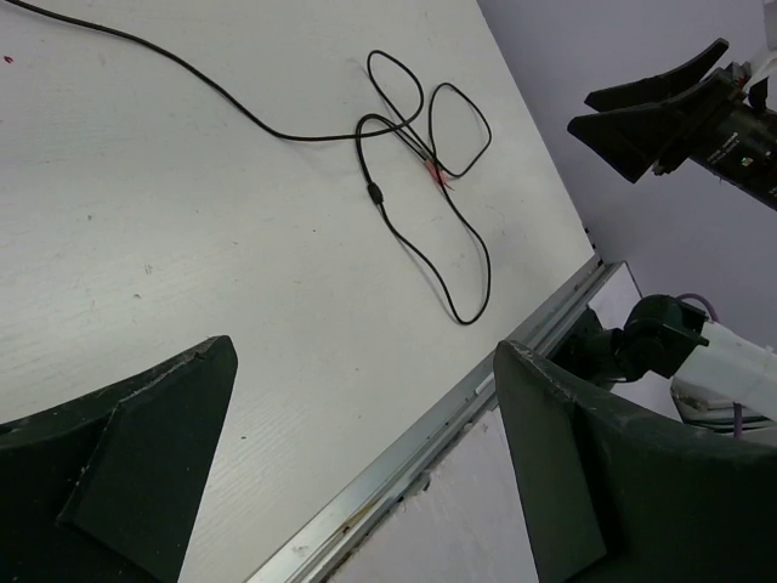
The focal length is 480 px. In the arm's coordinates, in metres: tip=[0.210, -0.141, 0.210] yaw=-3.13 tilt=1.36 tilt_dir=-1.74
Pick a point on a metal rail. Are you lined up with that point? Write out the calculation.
Metal rail: pixel (401, 462)
Spot straight below the gripper: (164, 422)
Offset right in the picture ≈ 0.196 m
Offset up in the picture ≈ -0.011 m
Picture right, in the arm's axes = (cos(yaw), sin(yaw)) = (cos(-3.13), sin(-3.13)) = (-1.000, -0.012)
Picture up, in the arm's axes = (-sin(yaw), cos(yaw)) = (0.012, -1.000)
Move = offset right · picture right + offset up · picture up = 0.196 · (-1.000, -0.012) + (-0.011) · (0.012, -1.000) = (-0.196, 0.009) m
Goal = tip + move = (0.210, -0.141) + (-0.196, 0.009) = (0.014, -0.132) m
Distance to move = √((-0.196)² + 0.009²) = 0.196 m
Lined up (within 0.02 m)? 0.196 ≥ 0.02, so no
